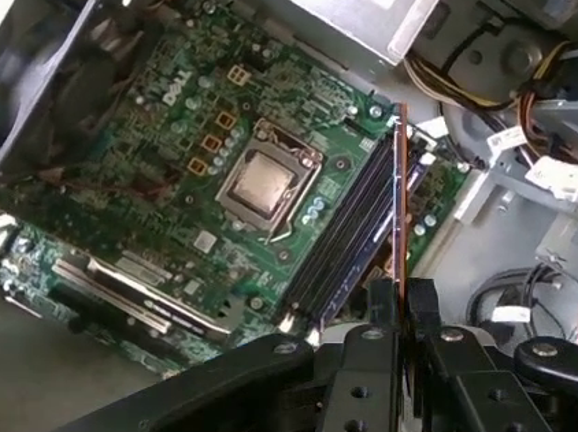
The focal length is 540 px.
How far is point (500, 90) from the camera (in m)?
0.39
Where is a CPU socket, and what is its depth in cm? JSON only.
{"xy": [267, 183], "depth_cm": 36.8}
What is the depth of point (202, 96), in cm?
36.6
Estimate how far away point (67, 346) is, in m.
0.36
